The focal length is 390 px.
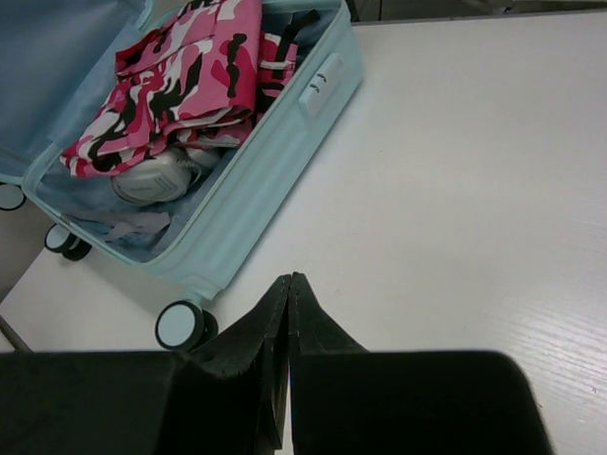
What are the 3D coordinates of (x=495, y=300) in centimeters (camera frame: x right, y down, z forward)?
(17.1, 6.5, 34.4)

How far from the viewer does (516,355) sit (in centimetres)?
31.6

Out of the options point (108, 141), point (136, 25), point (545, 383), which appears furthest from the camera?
point (136, 25)

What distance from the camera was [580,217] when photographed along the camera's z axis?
0.349 m

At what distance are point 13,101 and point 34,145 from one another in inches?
2.83

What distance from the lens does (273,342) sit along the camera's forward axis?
8.3 cm

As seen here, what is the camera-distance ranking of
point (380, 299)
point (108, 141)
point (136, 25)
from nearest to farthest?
1. point (380, 299)
2. point (108, 141)
3. point (136, 25)

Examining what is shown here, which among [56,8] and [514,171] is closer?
[514,171]

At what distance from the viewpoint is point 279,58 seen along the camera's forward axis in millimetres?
508

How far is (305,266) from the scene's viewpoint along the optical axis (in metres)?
0.447

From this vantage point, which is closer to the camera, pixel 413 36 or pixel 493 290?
pixel 493 290

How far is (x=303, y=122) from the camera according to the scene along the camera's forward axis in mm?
474

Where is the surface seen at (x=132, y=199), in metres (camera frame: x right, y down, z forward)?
(-0.250, -0.040, 0.570)

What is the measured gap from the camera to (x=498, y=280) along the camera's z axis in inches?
13.84

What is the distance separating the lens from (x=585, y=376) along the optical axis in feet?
0.950

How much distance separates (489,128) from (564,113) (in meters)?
0.074

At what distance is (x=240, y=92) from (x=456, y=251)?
0.295m

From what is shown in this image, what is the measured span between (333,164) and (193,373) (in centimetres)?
48.7

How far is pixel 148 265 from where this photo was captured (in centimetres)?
38.4

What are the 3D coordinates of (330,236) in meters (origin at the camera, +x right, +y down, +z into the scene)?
(0.031, 0.010, 0.455)

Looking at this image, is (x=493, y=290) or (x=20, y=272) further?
(x=20, y=272)

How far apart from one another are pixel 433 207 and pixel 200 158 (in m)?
0.317

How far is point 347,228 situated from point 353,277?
0.208ft
